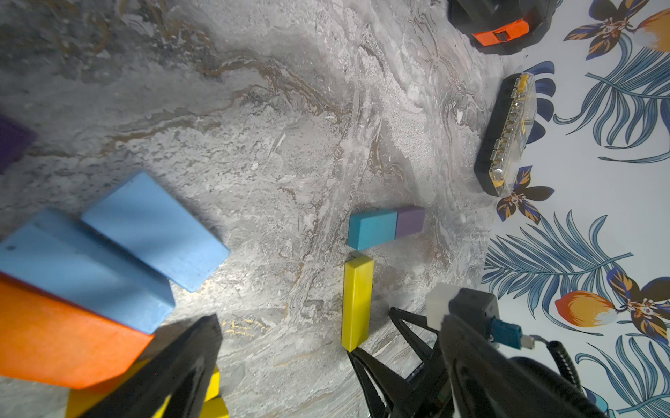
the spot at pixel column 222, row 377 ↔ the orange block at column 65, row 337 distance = 99 mm
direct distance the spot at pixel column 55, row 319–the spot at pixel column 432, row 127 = 339 mm
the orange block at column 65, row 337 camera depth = 97 mm
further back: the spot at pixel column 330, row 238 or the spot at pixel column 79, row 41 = the spot at pixel column 330, row 238
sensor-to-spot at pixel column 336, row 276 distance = 226 mm
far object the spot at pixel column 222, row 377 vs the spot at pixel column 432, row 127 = the spot at pixel column 432, row 127
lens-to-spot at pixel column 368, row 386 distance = 254 mm
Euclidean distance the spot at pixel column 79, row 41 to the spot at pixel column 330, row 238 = 181 mm
